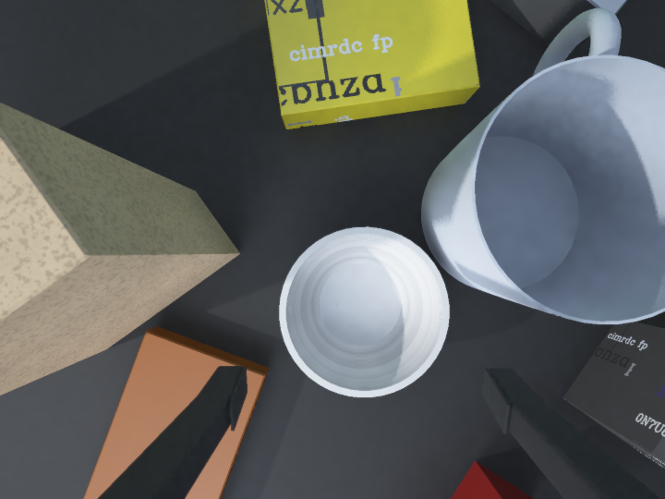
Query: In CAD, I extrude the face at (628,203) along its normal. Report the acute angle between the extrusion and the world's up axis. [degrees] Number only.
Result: 88
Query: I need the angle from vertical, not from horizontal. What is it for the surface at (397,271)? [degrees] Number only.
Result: 39
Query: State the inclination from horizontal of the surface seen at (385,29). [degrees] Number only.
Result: 0
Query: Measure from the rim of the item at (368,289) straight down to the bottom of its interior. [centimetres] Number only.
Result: 3
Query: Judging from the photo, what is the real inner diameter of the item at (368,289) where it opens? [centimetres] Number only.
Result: 8
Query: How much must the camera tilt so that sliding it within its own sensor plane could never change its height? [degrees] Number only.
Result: 0
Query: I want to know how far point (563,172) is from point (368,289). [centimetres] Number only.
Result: 13
